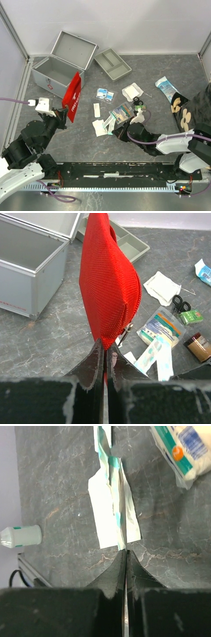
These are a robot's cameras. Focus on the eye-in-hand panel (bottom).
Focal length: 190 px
| estimated depth of point column 187, row 514 (m) | 0.142 |
| 3D dist point column 124, row 467 to point column 116, row 479 (m) | 0.066 |
| depth of point column 74, row 507 (m) | 0.303 |
| point column 124, row 467 depth from viewpoint (m) | 0.198 |
| depth order point column 116, row 479 vs point column 129, row 448 - farther | point column 129, row 448 |
